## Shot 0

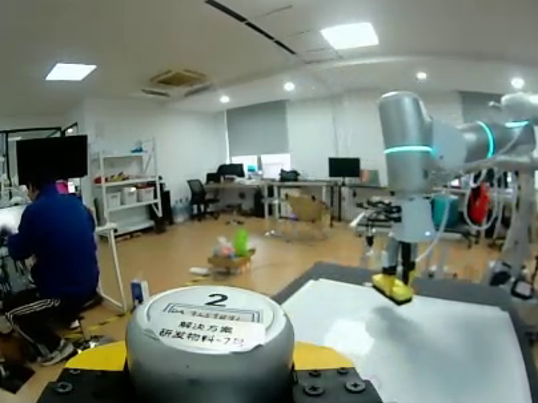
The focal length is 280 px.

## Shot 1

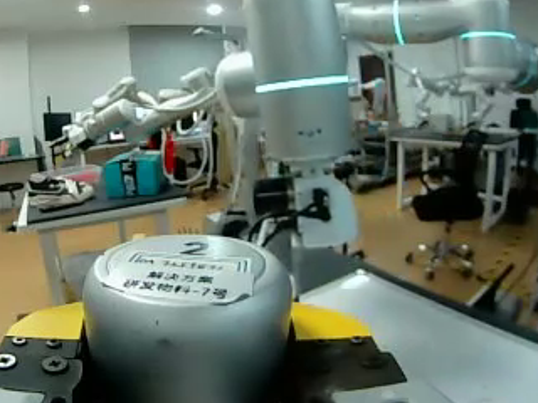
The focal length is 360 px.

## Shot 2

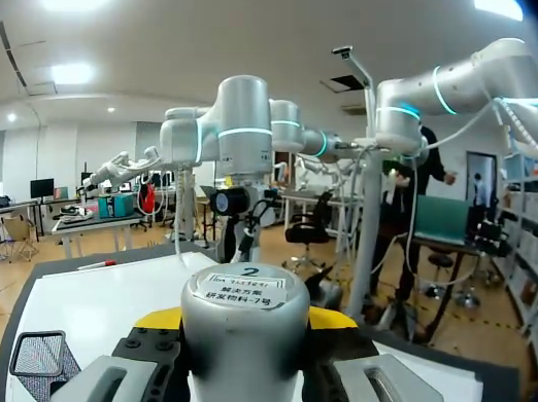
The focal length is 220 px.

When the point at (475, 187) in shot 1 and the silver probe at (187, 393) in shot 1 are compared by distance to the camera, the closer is the silver probe at (187, 393) in shot 1.
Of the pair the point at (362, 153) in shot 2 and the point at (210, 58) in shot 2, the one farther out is the point at (210, 58) in shot 2.
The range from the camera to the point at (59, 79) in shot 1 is 4.02m.
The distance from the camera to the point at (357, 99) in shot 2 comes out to 3.53m.
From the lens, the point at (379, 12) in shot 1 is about 0.66m away.
